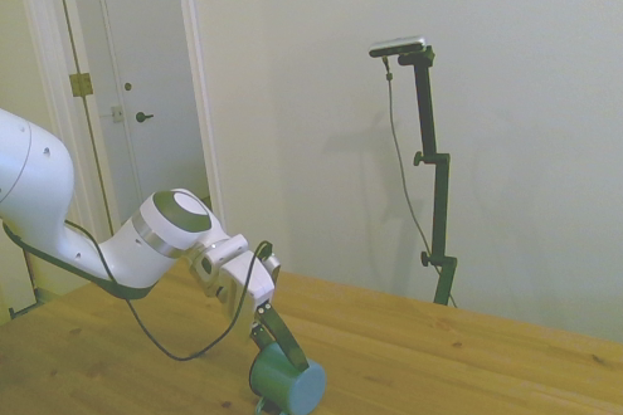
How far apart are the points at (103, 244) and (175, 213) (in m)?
0.129
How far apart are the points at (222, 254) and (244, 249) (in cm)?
3.4
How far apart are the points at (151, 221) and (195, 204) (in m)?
0.080
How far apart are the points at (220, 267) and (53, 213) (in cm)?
23.9
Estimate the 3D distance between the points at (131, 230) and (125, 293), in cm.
9.4
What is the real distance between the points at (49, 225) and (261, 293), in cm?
28.1
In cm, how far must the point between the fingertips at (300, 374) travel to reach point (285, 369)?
4.2
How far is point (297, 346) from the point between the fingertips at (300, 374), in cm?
5.3
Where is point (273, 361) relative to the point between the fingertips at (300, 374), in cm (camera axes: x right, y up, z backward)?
-3.4, 0.3, -4.3
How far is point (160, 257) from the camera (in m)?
0.707
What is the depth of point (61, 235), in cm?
62.0
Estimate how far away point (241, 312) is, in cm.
73.9
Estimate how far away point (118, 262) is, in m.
0.711
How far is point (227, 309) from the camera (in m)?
0.802
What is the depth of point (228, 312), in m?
0.811
